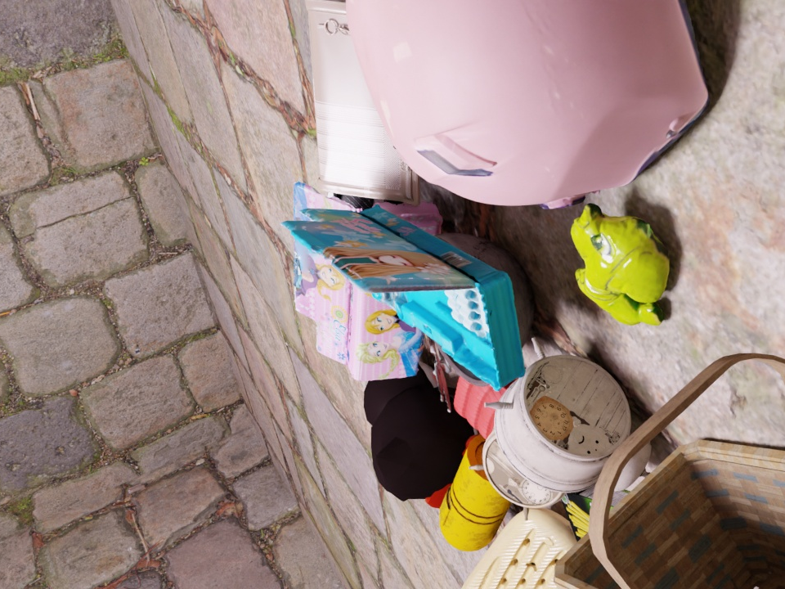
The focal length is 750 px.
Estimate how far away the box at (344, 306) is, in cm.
80.4
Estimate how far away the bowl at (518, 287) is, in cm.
68.3
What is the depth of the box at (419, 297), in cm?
60.9
